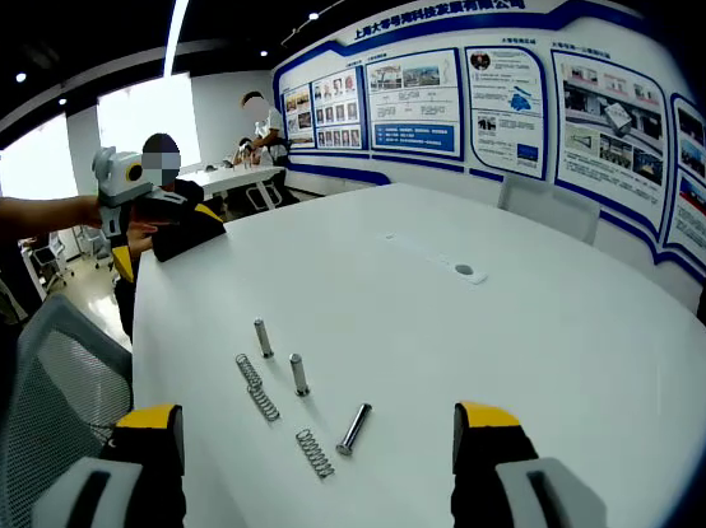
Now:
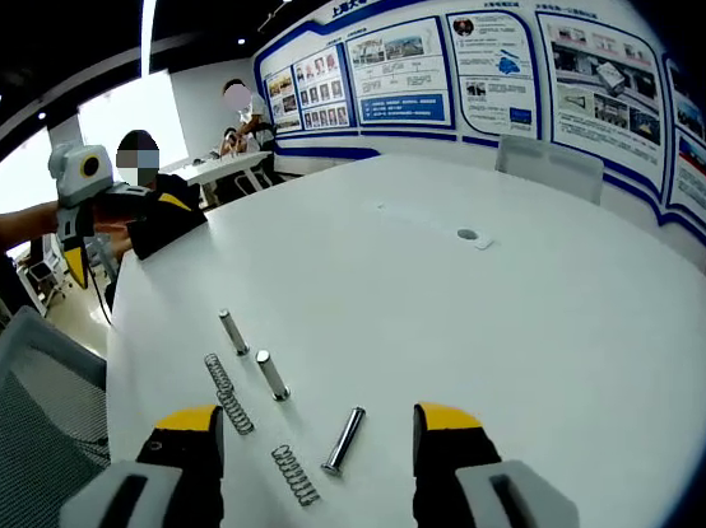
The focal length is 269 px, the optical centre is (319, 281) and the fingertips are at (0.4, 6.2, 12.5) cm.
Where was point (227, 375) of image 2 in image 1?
[256, 372]
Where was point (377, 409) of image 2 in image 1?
[381, 406]
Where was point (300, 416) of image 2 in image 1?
[317, 408]
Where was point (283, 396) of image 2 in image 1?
[304, 392]
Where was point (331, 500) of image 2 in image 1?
[344, 474]
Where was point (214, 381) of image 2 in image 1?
[245, 377]
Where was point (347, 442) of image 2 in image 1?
[356, 430]
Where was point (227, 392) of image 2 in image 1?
[256, 386]
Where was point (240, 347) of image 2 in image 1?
[266, 351]
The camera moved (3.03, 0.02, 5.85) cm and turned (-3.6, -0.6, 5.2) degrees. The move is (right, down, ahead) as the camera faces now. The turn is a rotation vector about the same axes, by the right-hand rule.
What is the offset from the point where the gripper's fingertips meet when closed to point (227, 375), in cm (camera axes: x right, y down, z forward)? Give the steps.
Match in image 1: (256, 372)
Lens distortion: too large to triangulate
Depth ≈ 24.9 cm
Right of the camera ≈ -9.3 cm
Down from the camera ≈ 9.6 cm
Offset = (right, down, depth) − fingertips = (-9.3, 9.6, 24.9) − (0.4, 6.2, 12.5) = (-9.7, 3.4, 12.4) cm
Would closing now pinch that exact spot? no
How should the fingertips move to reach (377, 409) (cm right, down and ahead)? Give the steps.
Match in image 1: (381, 406)
Lens distortion: significant, but it mostly cancels in the depth
With the camera's turn undone = (381, 406) rotated by (3.6, 0.6, -5.2) degrees = (392, 380)
Disparity in y = 380 − 409 = -29 px
Pixels from centre = 380 − 281 = 99 px
Depth = (focal length × move down − pixels from centre × move ahead) ÷ disparity = (269 × 0.02 − 99 × 5.85) ÷ (-29) = (5.38 − 579.15) ÷ (-29) = -573.77 ÷ (-29) = 19.8 cm
Right of the camera ≈ 4.7 cm
Down from the camera ≈ 10.5 cm
Offset = (right, down, depth) − fingertips = (4.7, 10.5, 19.8) − (0.4, 6.2, 12.5) = (4.3, 4.3, 7.3) cm
Would closing now pinch that exact spot? no
